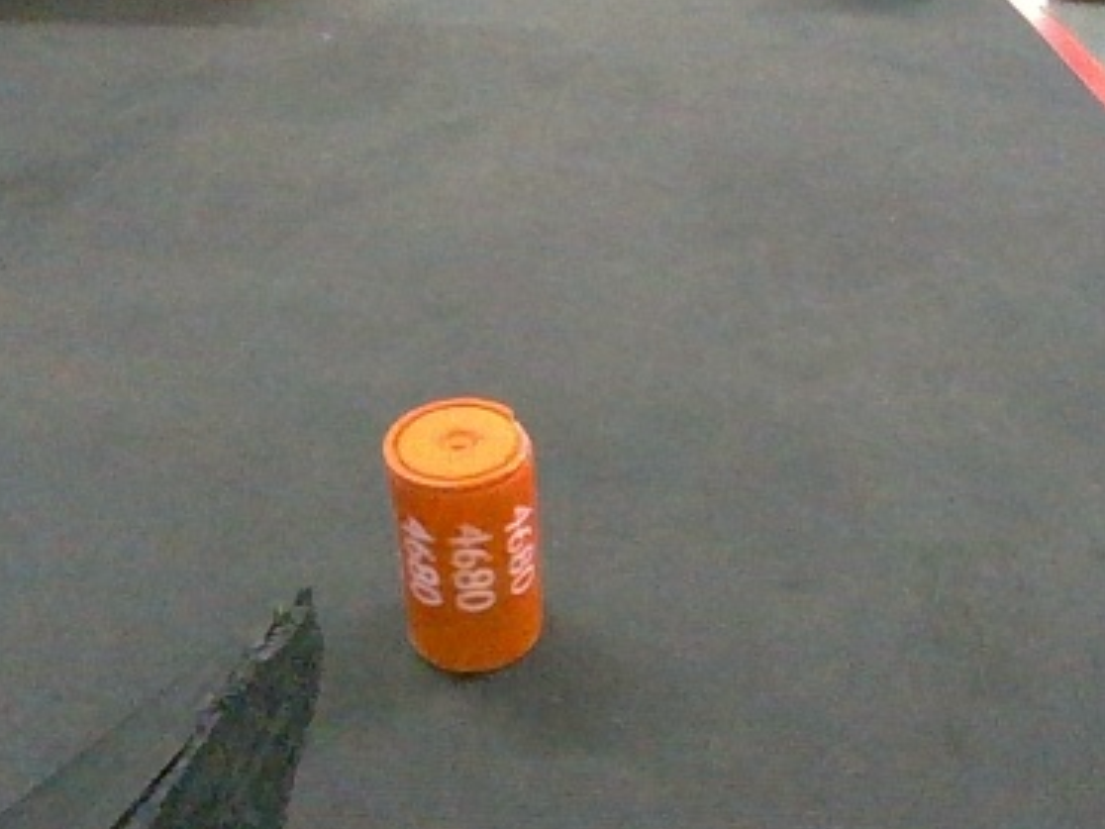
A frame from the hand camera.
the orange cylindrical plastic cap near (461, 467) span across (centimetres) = 4.4
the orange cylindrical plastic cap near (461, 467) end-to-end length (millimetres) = 89
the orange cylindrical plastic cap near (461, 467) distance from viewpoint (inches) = 14.0
